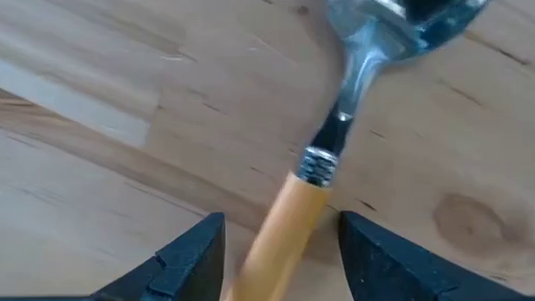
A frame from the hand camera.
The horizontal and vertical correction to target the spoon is 27 mm right and 62 mm up.
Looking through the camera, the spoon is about 87 mm away.
